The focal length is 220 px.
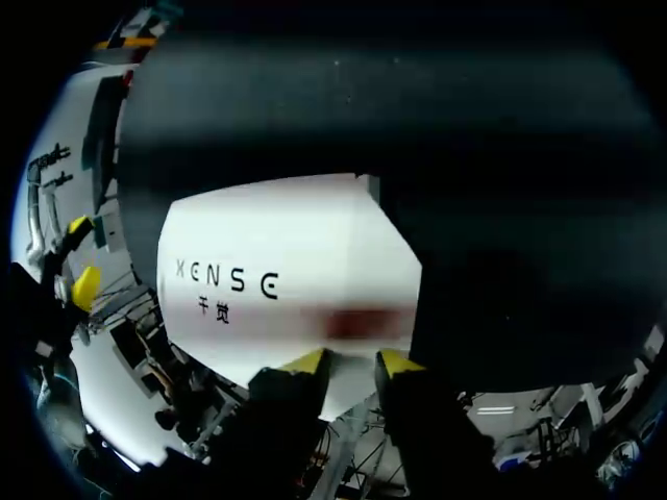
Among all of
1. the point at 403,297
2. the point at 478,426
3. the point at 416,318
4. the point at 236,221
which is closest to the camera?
the point at 403,297

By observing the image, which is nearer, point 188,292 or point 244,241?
point 244,241

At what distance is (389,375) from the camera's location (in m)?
0.087

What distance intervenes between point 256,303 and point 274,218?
5.7cm

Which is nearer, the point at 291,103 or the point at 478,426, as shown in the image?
the point at 291,103

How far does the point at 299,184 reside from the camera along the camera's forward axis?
0.121 meters

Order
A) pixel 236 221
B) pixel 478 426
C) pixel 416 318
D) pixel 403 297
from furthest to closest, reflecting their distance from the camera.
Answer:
pixel 478 426, pixel 416 318, pixel 236 221, pixel 403 297

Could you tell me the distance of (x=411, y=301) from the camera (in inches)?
4.44

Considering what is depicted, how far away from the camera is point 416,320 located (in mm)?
164

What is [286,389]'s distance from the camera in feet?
0.248

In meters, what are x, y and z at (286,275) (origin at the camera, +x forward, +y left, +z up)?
(0.128, 0.038, -0.005)

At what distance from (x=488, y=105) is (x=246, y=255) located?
0.624 feet

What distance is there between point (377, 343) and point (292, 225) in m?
0.084

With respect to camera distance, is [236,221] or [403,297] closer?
[403,297]

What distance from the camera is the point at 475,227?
12.4cm

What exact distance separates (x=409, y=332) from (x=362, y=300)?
0.106 feet

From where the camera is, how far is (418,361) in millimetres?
180

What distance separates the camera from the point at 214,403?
241.6cm

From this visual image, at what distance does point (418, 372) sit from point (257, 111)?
0.219 m

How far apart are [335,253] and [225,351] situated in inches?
4.88

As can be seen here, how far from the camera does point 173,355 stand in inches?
66.64

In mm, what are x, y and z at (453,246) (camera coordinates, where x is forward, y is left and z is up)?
(134, -71, 14)

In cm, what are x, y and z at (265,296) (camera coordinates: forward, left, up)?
(13.3, 5.4, -1.9)
